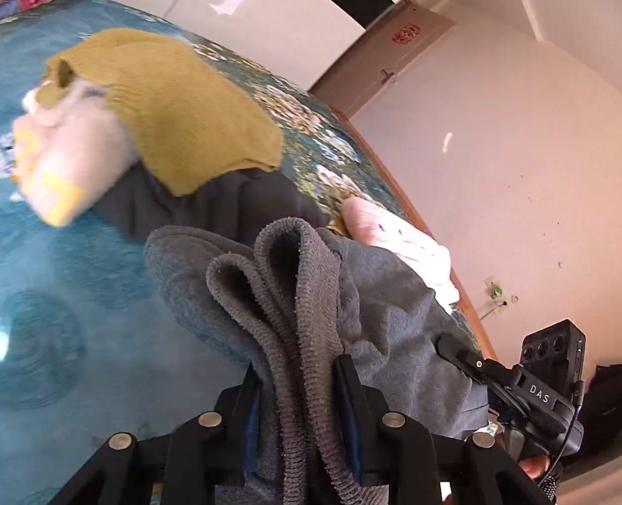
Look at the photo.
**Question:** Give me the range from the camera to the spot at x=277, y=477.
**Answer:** ~0.09 meters

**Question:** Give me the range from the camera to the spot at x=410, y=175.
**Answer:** ~2.43 meters

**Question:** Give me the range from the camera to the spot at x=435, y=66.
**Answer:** ~2.36 meters

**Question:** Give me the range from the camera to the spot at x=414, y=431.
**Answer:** ~0.07 meters

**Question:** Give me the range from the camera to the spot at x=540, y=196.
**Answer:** ~1.64 meters

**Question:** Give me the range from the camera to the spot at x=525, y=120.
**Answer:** ~1.75 meters

